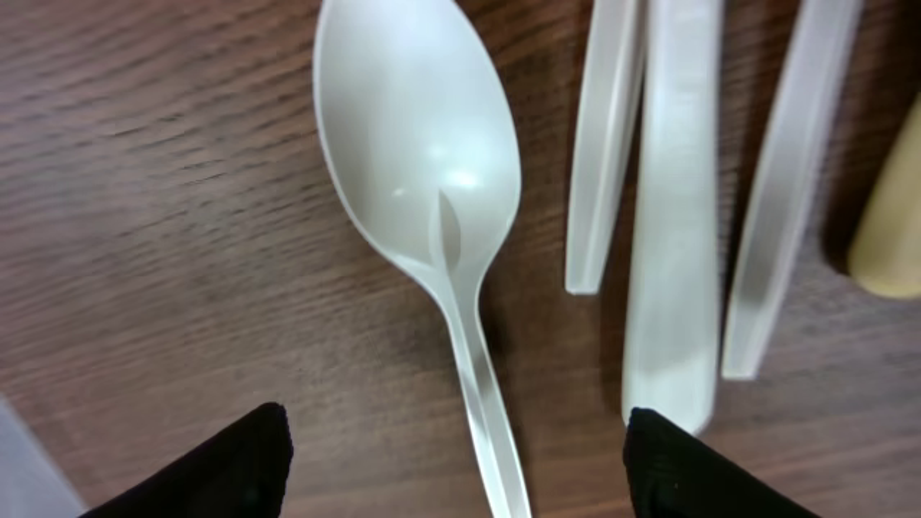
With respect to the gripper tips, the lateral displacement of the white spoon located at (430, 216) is 0.5 centimetres left.
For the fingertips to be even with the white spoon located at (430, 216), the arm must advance 2.2 centimetres.
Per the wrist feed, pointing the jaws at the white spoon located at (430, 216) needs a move up.
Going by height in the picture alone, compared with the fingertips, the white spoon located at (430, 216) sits higher.
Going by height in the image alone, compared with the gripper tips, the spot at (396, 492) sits lower.
